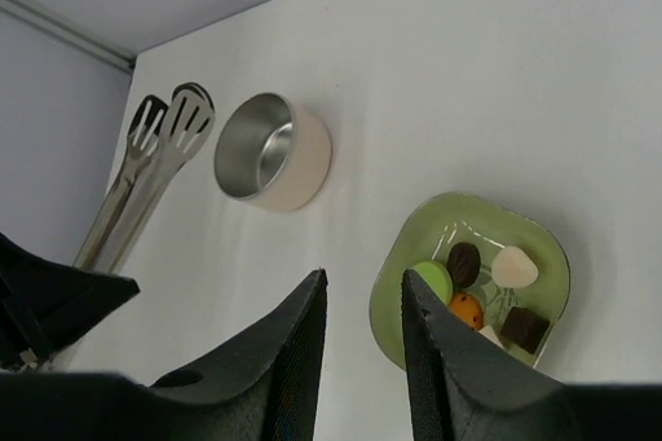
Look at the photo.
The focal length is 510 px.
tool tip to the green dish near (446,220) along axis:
17.7 centimetres.
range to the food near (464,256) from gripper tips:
26.6 centimetres.
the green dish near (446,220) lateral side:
Right.
